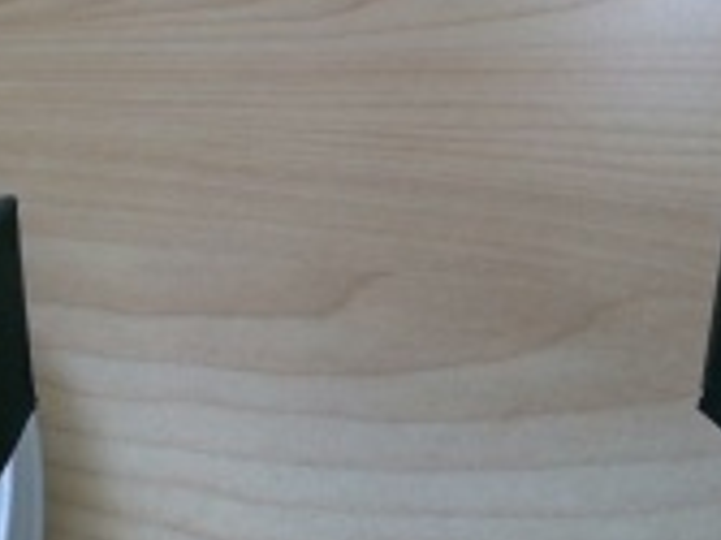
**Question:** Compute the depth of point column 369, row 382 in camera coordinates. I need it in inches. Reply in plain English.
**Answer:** Seen from the camera, point column 369, row 382 lies at a depth of 8.0 inches.

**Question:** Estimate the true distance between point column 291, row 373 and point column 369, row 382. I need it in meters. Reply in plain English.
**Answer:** Straight-line distance, point column 291, row 373 to point column 369, row 382: 0.017 meters.

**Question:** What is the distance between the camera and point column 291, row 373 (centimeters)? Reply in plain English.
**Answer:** Point column 291, row 373 sits 20.7 centimeters from the camera.

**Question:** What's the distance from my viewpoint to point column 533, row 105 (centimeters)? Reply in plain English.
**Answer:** In camera coordinates, point column 533, row 105 has a depth of 24.0 centimeters.

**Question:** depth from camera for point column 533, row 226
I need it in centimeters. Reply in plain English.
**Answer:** The depth of point column 533, row 226 is 22.0 centimeters.

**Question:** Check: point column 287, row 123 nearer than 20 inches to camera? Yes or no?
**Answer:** yes

